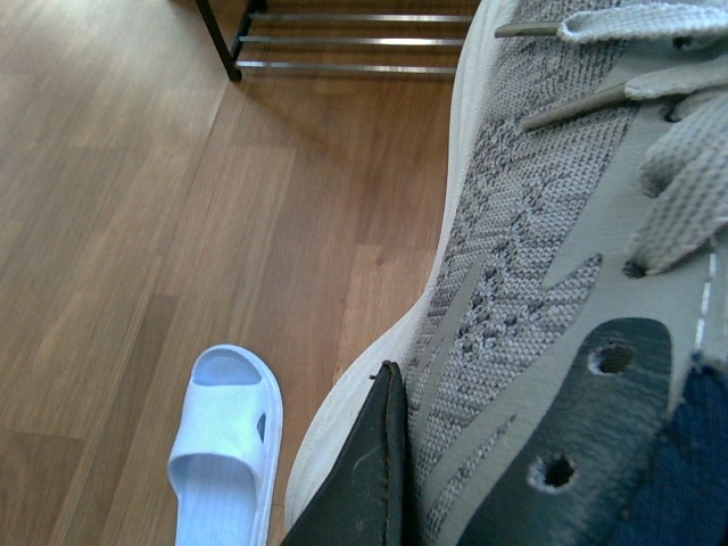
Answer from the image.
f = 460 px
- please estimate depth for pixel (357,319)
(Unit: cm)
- It's 52.0cm away.
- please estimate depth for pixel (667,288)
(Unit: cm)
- It's 6.0cm away.
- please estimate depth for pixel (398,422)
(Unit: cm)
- It's 7.7cm away.
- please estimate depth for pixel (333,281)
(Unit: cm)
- It's 54.4cm away.
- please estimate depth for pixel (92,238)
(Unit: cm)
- It's 61.2cm away.
